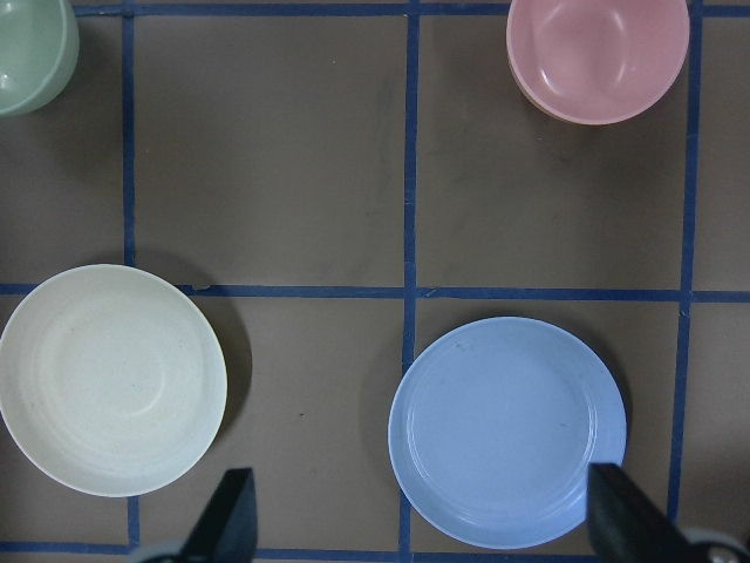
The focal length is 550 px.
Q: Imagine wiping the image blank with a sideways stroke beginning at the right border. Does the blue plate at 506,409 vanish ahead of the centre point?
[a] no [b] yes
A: b
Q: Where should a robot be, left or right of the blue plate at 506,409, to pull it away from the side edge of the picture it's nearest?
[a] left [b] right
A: a
